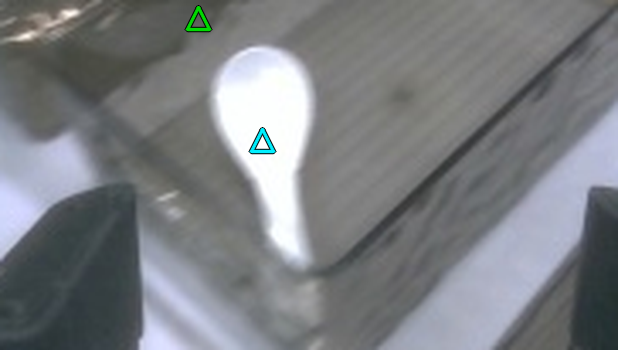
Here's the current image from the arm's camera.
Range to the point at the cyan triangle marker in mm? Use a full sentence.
The point at the cyan triangle marker appears at a camera distance of 316 millimetres.
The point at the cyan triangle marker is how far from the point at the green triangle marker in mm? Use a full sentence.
As the crow flies, the point at the green triangle marker to the point at the cyan triangle marker is 65 millimetres.
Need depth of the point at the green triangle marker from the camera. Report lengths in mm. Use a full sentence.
In this image, the depth of the point at the green triangle marker is roughly 331 millimetres.
